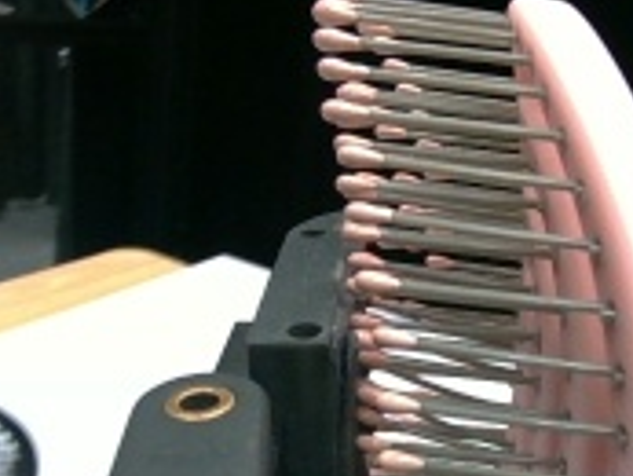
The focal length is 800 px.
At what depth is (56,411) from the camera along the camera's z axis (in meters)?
0.42

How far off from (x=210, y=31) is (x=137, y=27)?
12.6 cm

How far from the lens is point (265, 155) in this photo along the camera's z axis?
1481mm

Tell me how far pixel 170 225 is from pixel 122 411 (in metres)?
1.15

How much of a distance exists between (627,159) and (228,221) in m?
1.48

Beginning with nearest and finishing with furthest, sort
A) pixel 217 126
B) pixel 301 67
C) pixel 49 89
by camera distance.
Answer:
pixel 301 67 < pixel 217 126 < pixel 49 89

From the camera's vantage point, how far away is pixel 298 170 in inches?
56.74

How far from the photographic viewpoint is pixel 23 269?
219.8cm

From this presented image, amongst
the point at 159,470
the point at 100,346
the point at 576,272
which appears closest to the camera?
the point at 159,470

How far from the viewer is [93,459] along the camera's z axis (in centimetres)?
38.4

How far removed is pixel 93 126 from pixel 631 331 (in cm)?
151.2

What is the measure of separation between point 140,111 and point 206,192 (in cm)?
18.5

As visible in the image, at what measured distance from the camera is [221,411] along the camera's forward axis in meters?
0.08

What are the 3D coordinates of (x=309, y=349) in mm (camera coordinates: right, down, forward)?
(-1, 12, 83)

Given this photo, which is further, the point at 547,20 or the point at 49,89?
the point at 49,89

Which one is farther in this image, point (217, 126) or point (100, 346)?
point (217, 126)

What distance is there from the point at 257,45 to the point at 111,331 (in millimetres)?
1020

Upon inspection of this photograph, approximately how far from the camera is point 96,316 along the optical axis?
532 mm

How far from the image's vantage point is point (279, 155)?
146.1cm

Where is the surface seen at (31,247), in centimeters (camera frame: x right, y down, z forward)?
(-78.7, 3.2, 235.0)

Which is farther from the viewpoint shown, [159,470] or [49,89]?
[49,89]

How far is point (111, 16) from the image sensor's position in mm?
1440

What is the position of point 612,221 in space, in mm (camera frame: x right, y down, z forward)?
(32, -2, 82)
